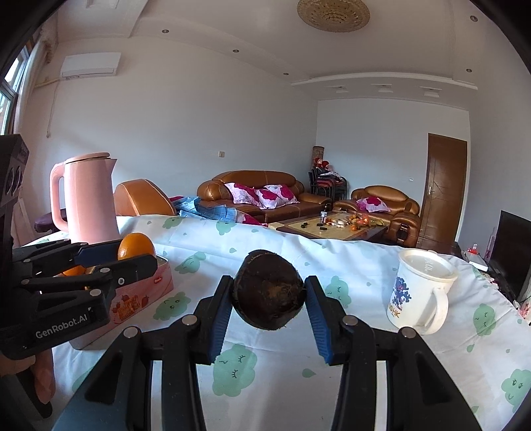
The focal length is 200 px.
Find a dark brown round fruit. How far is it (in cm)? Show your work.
Location: (269, 293)
Opposite edges: (251, 326), (285, 259)
Size in pixels = sqrt((285 - 251)**2 + (326 - 259)**2) = 75 px
Real size ~ 4.1 cm
Depth = focal length * real size / size in pixels = 200 * 4.1 / 75 = 10.9 cm
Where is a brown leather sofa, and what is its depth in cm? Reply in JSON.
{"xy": [254, 178], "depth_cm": 309.5}
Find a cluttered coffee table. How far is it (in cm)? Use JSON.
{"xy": [332, 229], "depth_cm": 176.8}
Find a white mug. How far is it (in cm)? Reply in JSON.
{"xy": [420, 293], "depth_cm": 19.0}
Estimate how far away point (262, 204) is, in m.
2.65
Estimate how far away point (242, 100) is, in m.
2.84
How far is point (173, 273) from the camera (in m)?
0.33
